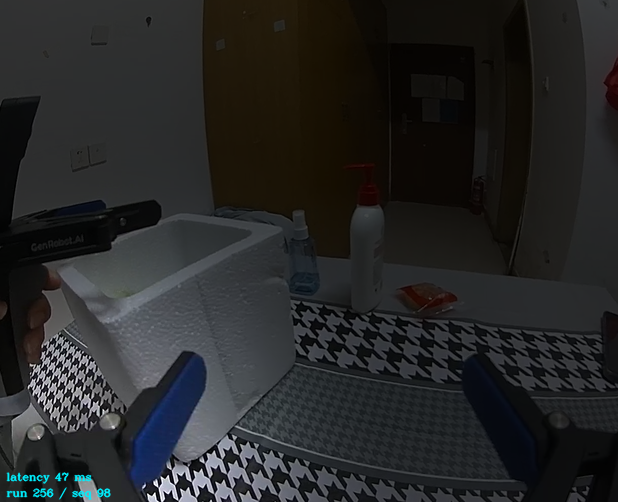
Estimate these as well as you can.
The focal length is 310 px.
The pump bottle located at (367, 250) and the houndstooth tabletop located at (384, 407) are 0.19 m apart.
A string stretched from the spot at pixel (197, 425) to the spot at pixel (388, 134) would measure 3.78 m.
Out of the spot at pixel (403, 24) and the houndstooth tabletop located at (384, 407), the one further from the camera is the spot at pixel (403, 24).
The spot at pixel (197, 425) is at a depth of 0.22 m.
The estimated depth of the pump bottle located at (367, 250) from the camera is 0.39 m.
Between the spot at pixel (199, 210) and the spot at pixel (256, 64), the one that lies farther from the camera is the spot at pixel (199, 210).
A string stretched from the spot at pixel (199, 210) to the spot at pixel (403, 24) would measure 3.33 m.
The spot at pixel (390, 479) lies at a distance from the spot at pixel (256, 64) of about 1.64 m.
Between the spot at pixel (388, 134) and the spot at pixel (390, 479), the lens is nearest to the spot at pixel (390, 479).
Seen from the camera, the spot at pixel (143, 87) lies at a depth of 1.15 m.
